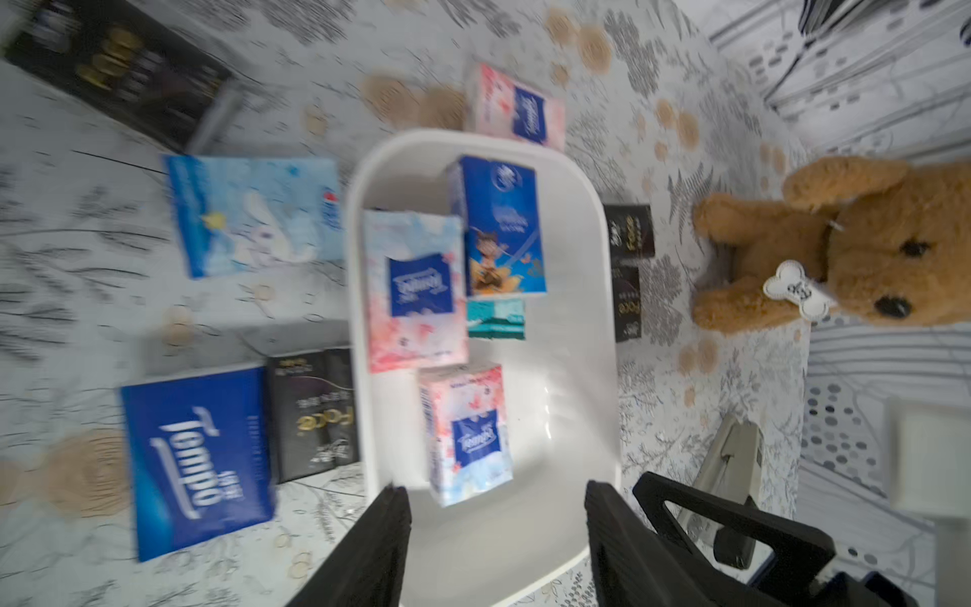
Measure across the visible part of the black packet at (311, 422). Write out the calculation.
Actual size ≈ 6.1 cm
Endpoints: (305, 353), (316, 472)
Size in pixels = √((316 − 305)² + (472 − 353)²) = 120 px
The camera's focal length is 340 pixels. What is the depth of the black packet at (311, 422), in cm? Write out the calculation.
Distance = focal length × actual size / size in pixels = 340 × 6.1 / 120 = 17.3 cm
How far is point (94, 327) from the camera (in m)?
0.16
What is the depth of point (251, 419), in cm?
16.4
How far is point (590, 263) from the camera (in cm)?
24.5
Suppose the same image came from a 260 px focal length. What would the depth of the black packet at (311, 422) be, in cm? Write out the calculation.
Distance = focal length × actual size / size in pixels = 260 × 6.1 / 120 = 13.2 cm
